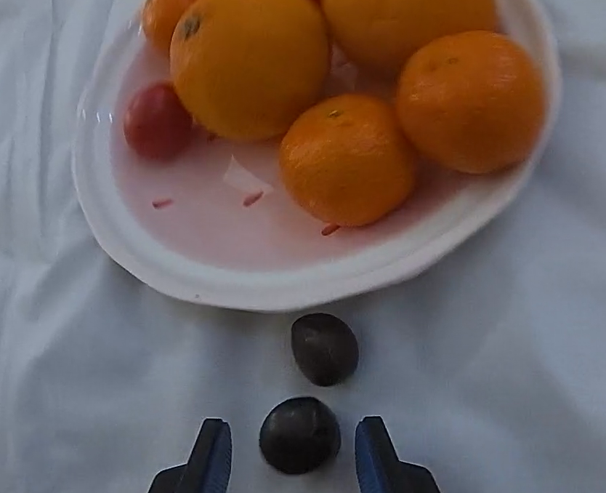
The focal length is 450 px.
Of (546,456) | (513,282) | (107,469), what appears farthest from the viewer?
(107,469)

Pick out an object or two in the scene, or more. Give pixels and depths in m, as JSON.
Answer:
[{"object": "white plate", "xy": [195, 264], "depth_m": 0.149}]

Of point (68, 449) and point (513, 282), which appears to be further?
point (68, 449)

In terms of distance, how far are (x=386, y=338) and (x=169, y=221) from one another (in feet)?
0.31

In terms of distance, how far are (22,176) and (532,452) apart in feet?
0.86

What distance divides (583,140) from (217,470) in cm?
14.7

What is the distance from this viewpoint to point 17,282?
0.627 feet

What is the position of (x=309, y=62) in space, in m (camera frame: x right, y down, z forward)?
(0.002, -0.063, 0.144)

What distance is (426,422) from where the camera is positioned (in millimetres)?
118

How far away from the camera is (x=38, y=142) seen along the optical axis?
0.706 feet

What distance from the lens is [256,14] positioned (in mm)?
134

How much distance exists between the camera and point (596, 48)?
129 millimetres

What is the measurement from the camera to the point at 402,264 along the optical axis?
120 millimetres

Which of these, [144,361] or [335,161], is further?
[144,361]

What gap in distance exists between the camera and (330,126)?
0.437 ft

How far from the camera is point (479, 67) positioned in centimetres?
10.5

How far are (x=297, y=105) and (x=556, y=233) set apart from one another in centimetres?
9.3

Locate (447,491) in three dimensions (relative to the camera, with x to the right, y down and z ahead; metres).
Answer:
(0.042, 0.068, 0.108)
